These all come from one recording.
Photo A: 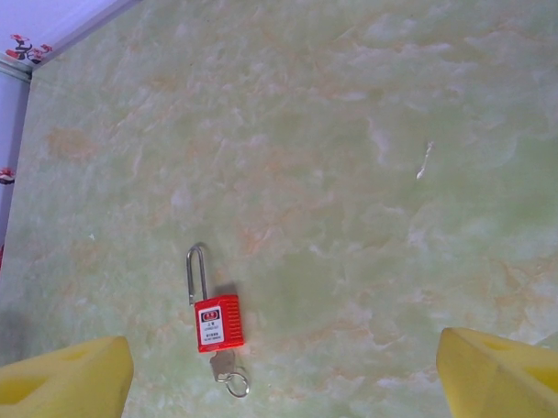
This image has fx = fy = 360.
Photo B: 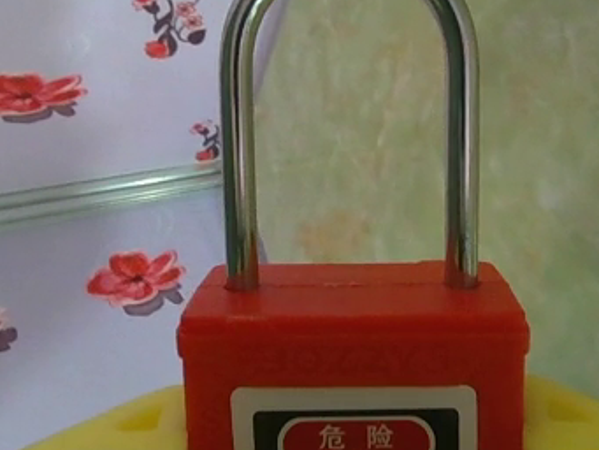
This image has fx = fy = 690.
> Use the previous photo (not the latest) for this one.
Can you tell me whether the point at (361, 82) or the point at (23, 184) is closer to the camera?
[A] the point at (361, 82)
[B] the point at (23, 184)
A
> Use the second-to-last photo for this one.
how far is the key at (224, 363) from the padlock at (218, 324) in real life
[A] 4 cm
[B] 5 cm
A
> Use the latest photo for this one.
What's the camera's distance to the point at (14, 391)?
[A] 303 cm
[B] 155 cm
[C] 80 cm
C
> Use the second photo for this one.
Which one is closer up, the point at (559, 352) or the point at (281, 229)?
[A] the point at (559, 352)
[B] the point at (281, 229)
A
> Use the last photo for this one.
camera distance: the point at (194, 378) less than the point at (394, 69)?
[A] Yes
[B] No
A
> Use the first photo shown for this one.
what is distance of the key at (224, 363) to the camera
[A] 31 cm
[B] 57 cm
A
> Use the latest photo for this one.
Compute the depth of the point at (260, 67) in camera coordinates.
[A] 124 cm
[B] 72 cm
B
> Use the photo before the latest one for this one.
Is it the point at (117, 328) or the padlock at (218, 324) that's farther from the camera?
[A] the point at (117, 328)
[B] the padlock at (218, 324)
A
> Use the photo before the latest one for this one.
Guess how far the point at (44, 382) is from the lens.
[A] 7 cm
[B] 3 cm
A
